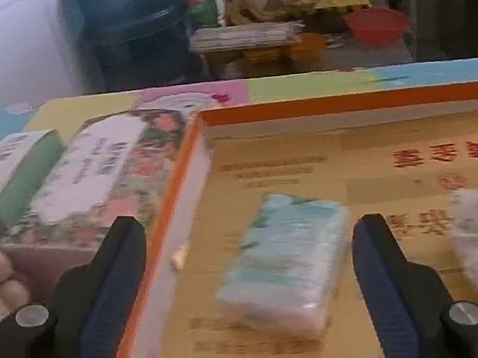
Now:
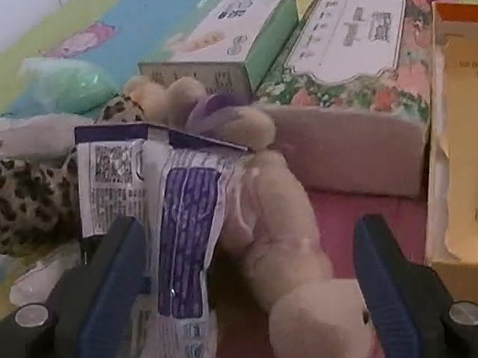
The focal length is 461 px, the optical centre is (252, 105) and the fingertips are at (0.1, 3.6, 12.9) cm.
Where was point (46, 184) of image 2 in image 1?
out of view
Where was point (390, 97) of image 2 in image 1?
[91, 232]
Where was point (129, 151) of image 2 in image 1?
out of view
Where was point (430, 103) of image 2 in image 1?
[146, 225]
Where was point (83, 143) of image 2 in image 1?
out of view
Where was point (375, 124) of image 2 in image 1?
[79, 257]
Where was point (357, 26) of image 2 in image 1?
[91, 161]
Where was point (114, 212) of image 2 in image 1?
out of view
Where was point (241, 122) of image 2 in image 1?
out of view
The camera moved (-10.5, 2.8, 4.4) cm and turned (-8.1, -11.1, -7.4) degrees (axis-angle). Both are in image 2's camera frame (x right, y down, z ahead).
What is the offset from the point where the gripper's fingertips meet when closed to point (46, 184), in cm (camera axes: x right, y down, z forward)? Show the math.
In image 1: out of view, so can't triangulate
Estimated depth ≈ 17.2 cm
Right of the camera ≈ -8.4 cm
Down from the camera ≈ 3.2 cm
From the fingertips = (right, down, depth) − fingertips = (-8.4, 3.2, 17.2) − (0.1, 3.6, 12.9) = (-8.5, -0.4, 4.3) cm
Between the fingers? no
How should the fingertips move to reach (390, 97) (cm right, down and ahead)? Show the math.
In image 1: (91, 232)
Lens distortion: too large to triangulate
Estimated depth ≈ 19.6 cm
Right of the camera = (x − centre x) × depth ÷ focal length = (390 − 252) × 19.6 ÷ 461 = 5.9 cm
Down from the camera = (y − centre y) × depth ÷ focal length = (97 − 105) × 19.6 ÷ 461 = -0.3 cm
From the fingertips = (right, down, depth) − fingertips = (5.9, -0.3, 19.6) − (0.1, 3.6, 12.9) = (5.8, -3.9, 6.7) cm
Between the fingers? no
